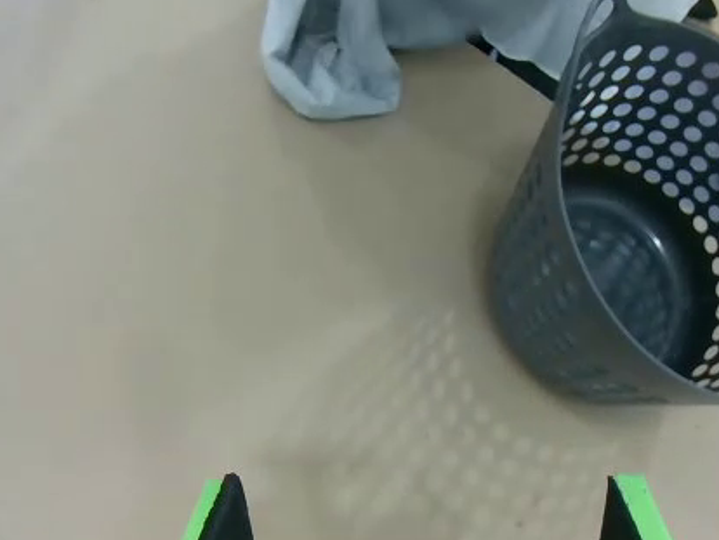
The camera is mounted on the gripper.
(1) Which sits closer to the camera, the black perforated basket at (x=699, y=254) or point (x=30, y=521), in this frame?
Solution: Point (x=30, y=521).
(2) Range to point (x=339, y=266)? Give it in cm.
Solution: 49.1 centimetres.
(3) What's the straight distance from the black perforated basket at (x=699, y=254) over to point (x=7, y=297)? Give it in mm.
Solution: 580 millimetres.
